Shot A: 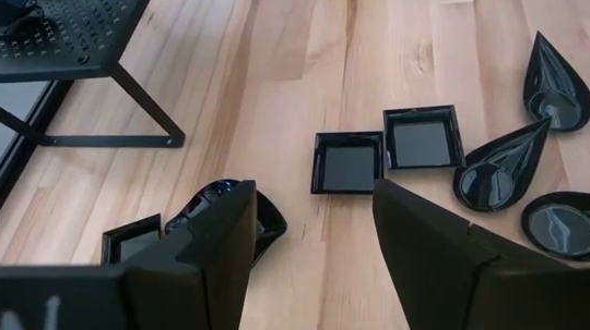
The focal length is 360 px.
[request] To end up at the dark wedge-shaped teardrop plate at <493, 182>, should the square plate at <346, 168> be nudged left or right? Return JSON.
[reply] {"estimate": "right"}
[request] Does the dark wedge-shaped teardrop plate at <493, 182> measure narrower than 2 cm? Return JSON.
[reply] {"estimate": false}
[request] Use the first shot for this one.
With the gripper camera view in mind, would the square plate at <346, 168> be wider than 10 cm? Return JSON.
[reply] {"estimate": false}
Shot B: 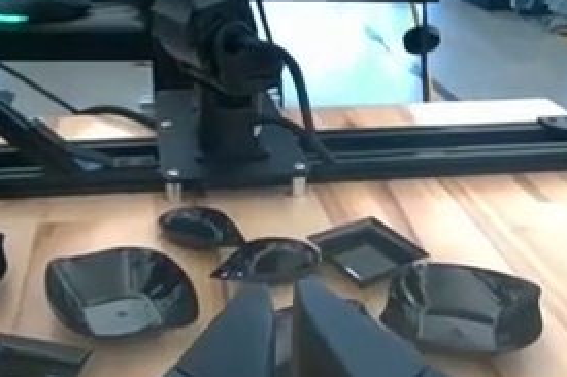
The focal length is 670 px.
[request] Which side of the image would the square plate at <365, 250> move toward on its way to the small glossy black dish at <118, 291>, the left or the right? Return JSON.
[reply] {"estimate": "left"}
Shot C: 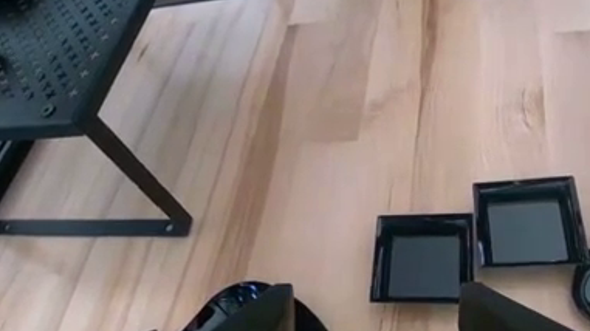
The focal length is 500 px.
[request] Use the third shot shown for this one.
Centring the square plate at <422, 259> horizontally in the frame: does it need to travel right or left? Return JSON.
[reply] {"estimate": "left"}
